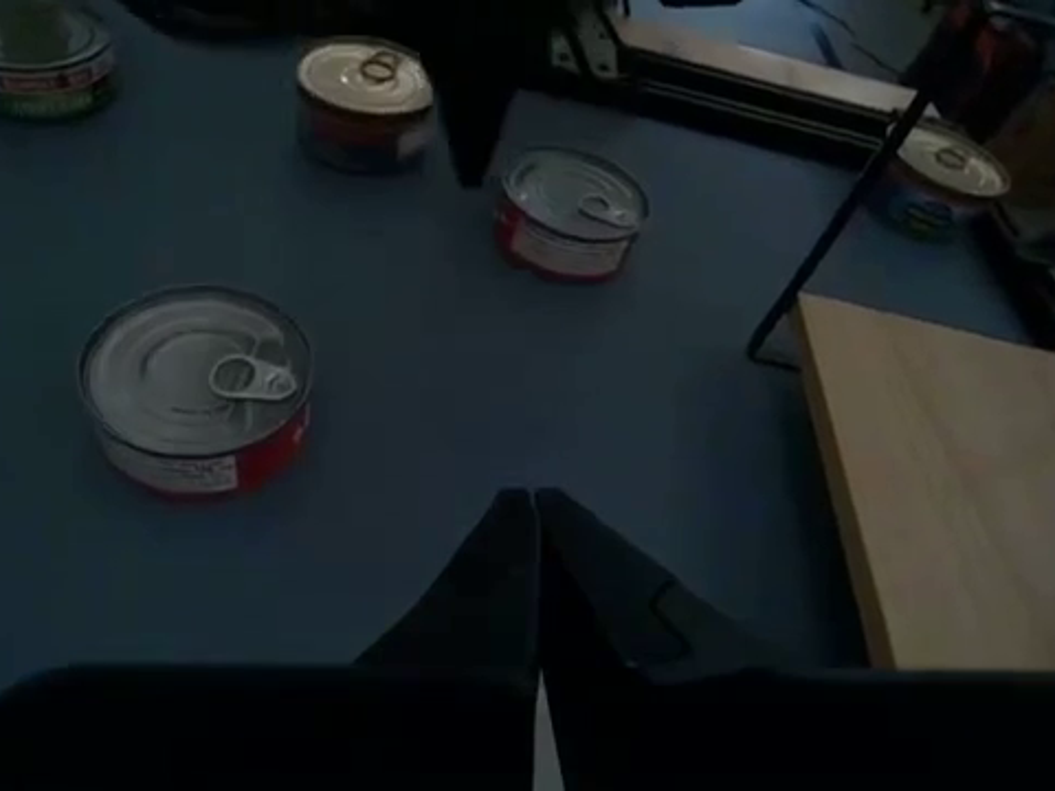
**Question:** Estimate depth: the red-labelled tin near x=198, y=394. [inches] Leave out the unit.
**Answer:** 10.4

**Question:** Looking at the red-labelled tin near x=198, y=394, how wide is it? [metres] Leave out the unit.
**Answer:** 0.080

